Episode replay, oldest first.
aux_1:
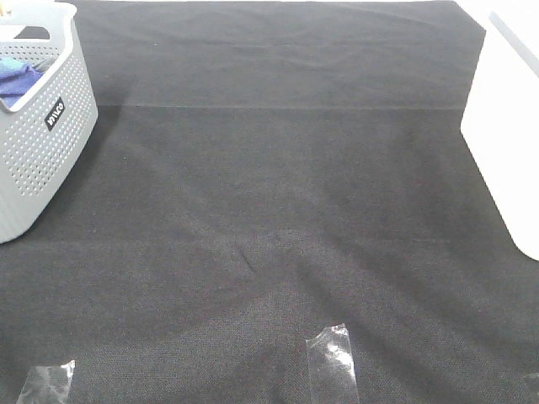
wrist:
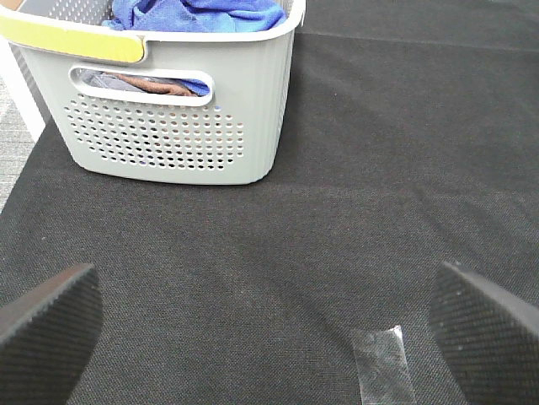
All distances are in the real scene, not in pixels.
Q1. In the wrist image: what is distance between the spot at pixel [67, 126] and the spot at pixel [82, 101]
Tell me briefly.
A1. Roughly 0.049 m.

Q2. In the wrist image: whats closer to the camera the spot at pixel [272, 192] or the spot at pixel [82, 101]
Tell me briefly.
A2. I'd say the spot at pixel [82, 101].

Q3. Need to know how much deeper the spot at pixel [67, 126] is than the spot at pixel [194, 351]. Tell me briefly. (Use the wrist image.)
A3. by 0.058 m

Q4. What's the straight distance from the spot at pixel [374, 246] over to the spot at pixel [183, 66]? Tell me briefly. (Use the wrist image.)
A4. Close to 0.255 m.

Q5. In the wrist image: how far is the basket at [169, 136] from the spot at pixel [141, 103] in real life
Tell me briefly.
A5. Looks like 0.044 m.

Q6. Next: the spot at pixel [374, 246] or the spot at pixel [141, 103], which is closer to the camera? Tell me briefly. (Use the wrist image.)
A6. The spot at pixel [141, 103] is in front.

